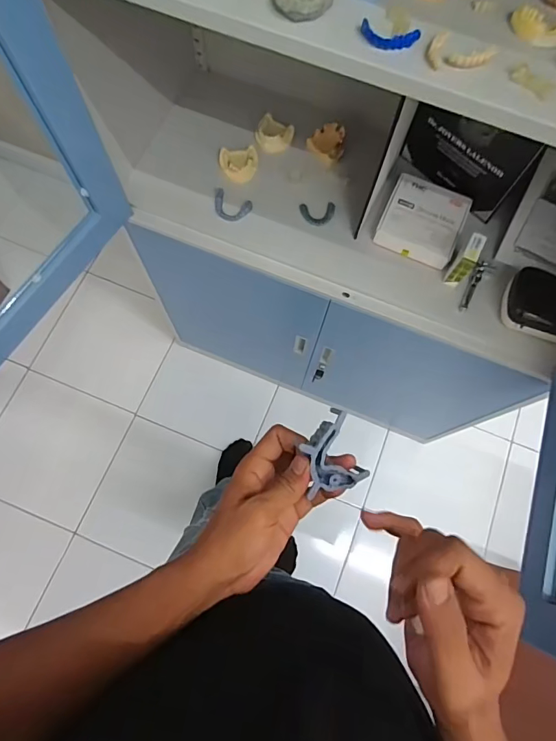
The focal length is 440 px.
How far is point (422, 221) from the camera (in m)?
0.803
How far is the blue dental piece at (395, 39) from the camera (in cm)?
43.0
